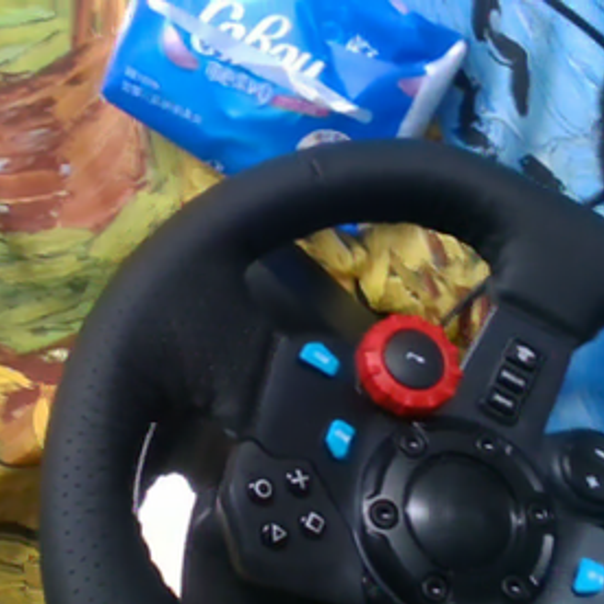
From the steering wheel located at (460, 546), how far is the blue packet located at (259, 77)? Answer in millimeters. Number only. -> 221
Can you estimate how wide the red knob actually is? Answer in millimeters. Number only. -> 36
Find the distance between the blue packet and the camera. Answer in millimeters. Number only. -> 428
